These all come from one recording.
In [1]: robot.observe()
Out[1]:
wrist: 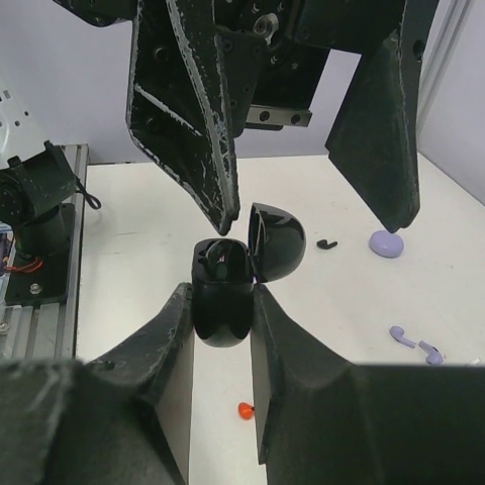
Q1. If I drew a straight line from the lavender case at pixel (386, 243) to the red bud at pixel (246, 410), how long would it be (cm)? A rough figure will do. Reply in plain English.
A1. The 3D distance between the lavender case at pixel (386, 243) and the red bud at pixel (246, 410) comes to 34 cm.

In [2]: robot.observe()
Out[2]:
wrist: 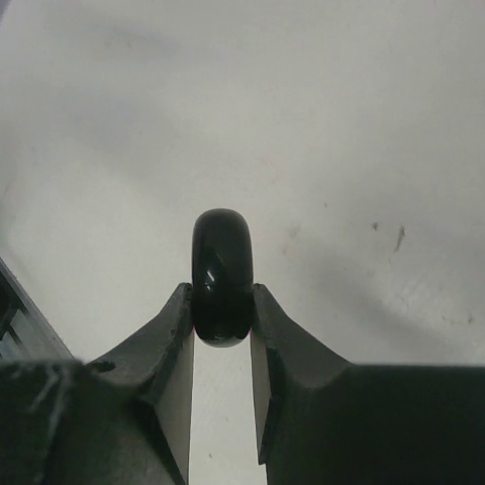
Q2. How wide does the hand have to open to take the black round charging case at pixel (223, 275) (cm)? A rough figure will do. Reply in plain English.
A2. The width of the black round charging case at pixel (223, 275) is 2 cm.

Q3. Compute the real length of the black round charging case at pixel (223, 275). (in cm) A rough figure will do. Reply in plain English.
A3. Based on the photo, the length of the black round charging case at pixel (223, 275) is estimated at 5 cm.

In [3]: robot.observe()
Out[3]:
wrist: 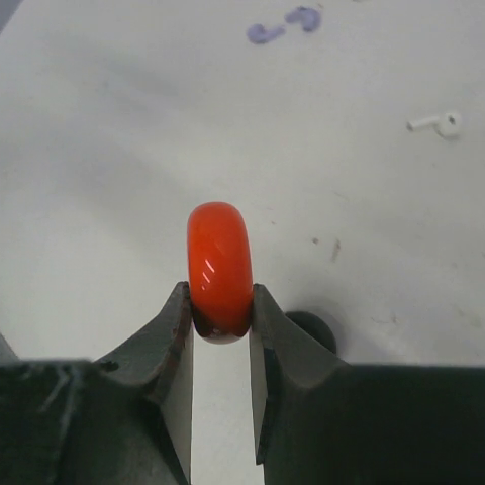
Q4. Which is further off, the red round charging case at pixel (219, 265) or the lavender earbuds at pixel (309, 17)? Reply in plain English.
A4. For the red round charging case at pixel (219, 265) versus the lavender earbuds at pixel (309, 17), the deeper object is the lavender earbuds.

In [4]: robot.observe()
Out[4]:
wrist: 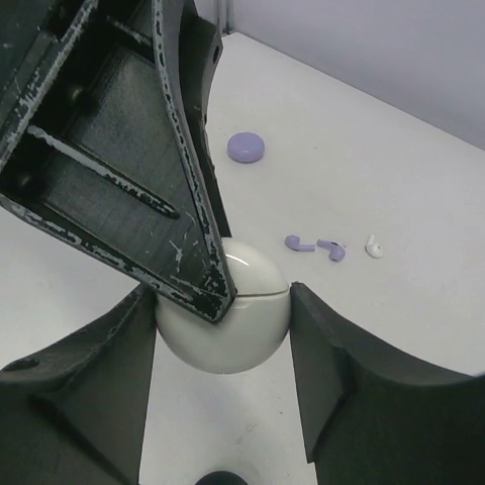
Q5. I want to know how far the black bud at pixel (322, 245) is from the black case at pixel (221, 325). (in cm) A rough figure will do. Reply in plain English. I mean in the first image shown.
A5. The actual distance between the black bud at pixel (322, 245) and the black case at pixel (221, 325) is close to 48 cm.

